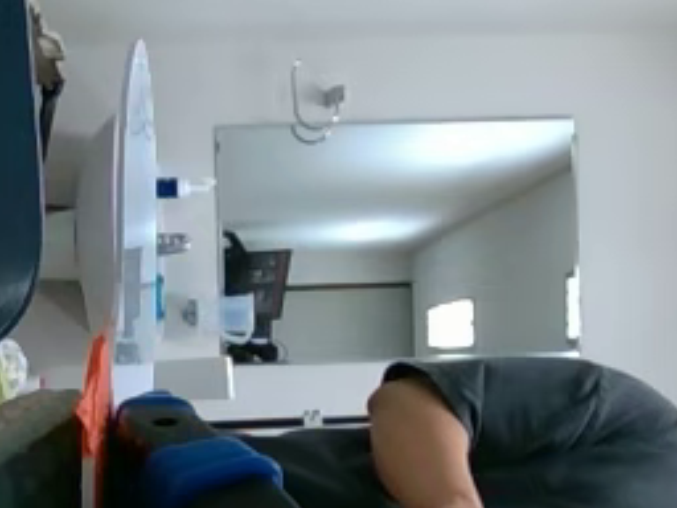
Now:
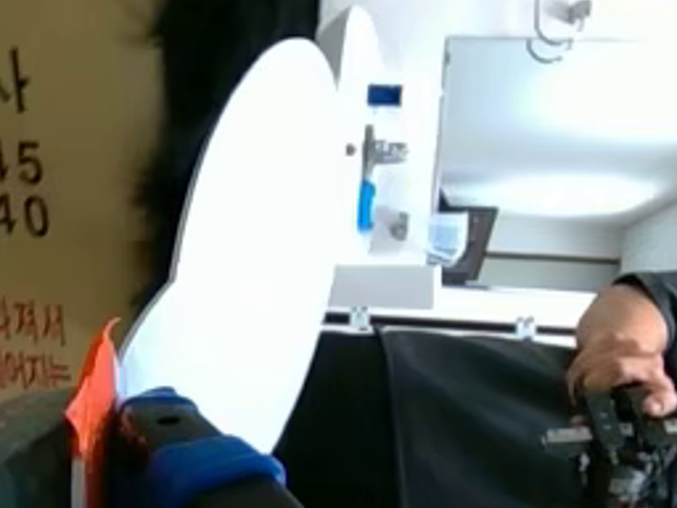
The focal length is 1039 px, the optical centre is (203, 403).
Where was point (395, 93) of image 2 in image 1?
[171, 186]
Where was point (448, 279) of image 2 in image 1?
[241, 356]
